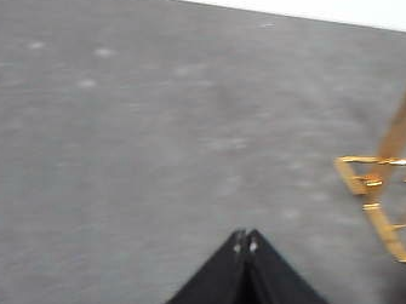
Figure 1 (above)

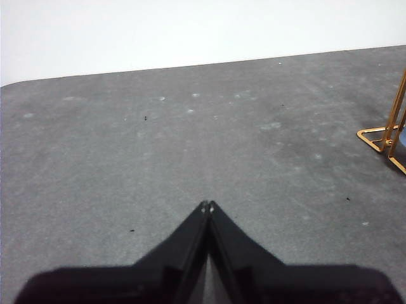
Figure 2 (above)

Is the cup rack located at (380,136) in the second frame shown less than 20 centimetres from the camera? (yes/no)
no
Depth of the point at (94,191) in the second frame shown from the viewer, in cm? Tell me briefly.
32.7 centimetres or so.
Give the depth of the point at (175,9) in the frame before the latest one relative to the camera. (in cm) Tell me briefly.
Its depth is about 71.0 centimetres.
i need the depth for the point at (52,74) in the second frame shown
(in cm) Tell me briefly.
Its depth is about 69.0 centimetres.
